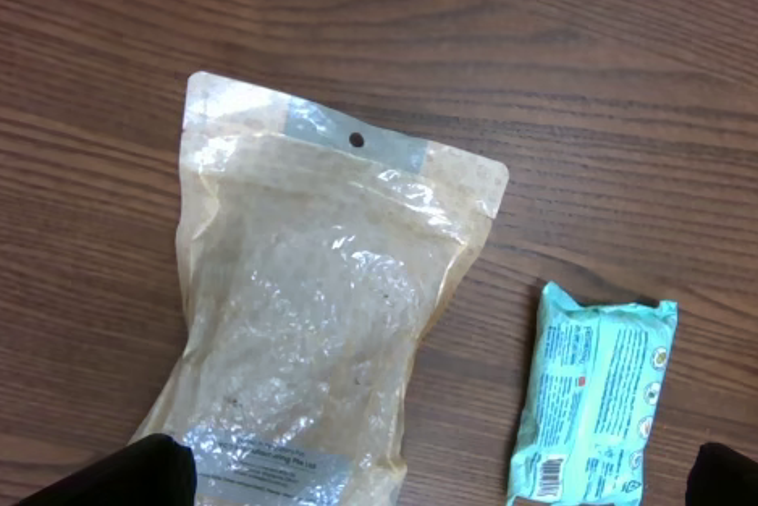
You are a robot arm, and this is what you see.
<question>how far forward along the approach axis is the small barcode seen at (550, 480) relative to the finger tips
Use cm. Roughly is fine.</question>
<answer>14 centimetres</answer>
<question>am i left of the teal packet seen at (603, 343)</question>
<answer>yep</answer>
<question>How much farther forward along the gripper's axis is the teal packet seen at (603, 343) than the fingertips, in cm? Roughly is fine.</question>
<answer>16 centimetres</answer>
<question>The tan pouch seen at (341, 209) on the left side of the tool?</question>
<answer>yep</answer>
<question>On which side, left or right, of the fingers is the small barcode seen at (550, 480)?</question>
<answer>right</answer>
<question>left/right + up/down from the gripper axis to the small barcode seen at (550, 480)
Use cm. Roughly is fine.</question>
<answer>6 centimetres to the right and 15 centimetres down</answer>
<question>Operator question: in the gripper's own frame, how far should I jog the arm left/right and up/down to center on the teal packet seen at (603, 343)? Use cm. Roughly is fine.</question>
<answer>9 centimetres to the right and 8 centimetres down</answer>
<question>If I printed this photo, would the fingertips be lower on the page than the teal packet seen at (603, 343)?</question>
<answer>yep</answer>
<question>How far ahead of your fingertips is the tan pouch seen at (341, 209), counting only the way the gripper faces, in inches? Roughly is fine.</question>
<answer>7 inches</answer>
